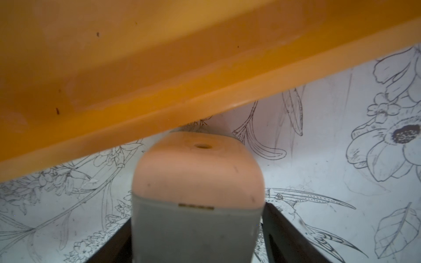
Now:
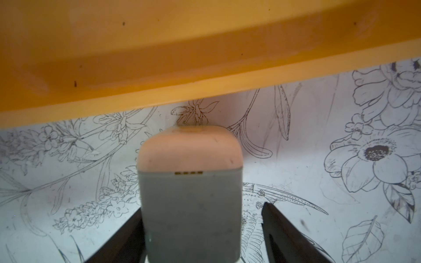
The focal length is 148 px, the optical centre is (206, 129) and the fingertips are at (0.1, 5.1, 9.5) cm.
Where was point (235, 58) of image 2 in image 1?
[230, 53]
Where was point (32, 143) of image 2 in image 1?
[25, 181]
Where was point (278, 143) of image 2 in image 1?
[291, 140]
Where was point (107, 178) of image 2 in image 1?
[110, 205]
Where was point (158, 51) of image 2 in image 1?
[143, 59]
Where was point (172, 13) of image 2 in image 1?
[151, 12]
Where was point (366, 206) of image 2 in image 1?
[398, 194]
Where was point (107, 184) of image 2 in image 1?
[112, 212]
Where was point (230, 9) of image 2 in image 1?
out of view
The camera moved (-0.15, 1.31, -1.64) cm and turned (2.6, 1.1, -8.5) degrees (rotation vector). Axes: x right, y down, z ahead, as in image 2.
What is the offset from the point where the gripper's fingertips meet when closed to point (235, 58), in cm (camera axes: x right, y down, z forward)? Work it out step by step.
In image 1: (230, 53)
Lens distortion: small
With the camera's turn undone = (230, 53) rotated by (-2.6, -1.1, 8.5) degrees = (237, 66)
Parallax in y = 66 - 58 = 8 px, too small to triangulate
Depth: about 13.4 cm
Right of the camera: about 2.6 cm
Down from the camera: about -6.0 cm
From the fingertips = (right, down, depth) - fingertips = (2.6, -6.0, 13.4) - (0.1, 5.1, 9.5) = (2.5, -11.1, 3.9) cm
If I closed now, would that point be between the fingertips? no
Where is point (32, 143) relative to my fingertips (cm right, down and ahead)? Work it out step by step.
In image 1: (25, 181)
Lens distortion: small
With the camera's turn undone = (25, 181) rotated by (-2.6, -1.1, 8.5) degrees = (9, 161)
Parallax in x = 9 - 32 = -23 px
Pixels from centre = 9 - 206 = -197 px
Depth = (focal length * move right - pixels from centre * move ahead) / parallax = (148 * (-0.15) - (-197) * (-1.64)) / (-23) = (-22.2 - 323.08) / (-23) = -345.28 / (-23) = 15.0 cm
Right of the camera: about -17.8 cm
Down from the camera: about 1.4 cm
From the fingertips = (right, down, depth) - fingertips = (-17.8, 1.4, 15.0) - (0.1, 5.1, 9.5) = (-17.9, -3.7, 5.5) cm
If I closed now, would that point be between the fingertips? no
